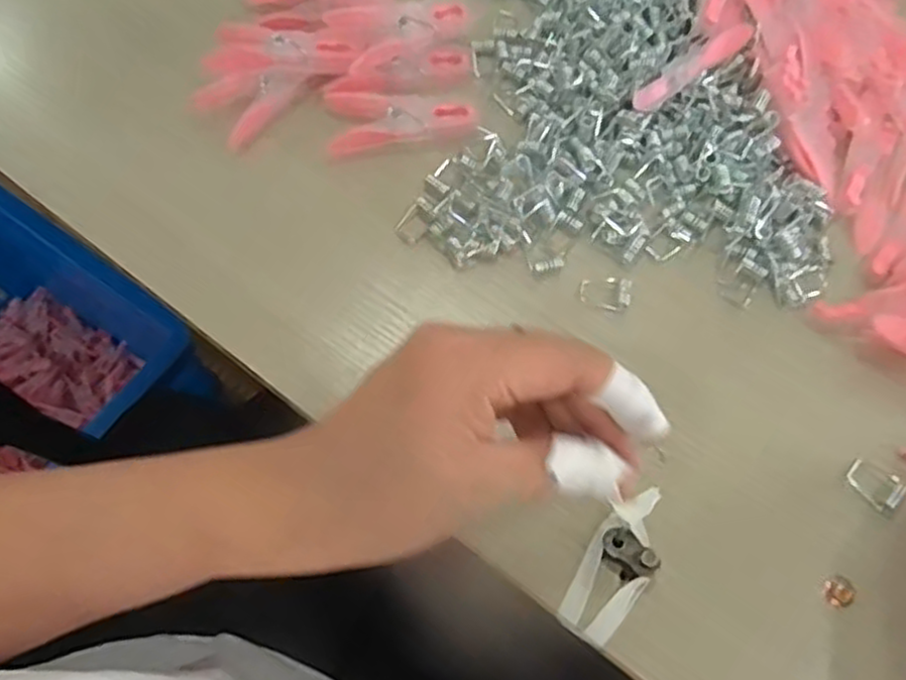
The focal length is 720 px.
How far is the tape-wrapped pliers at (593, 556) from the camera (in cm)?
28.4
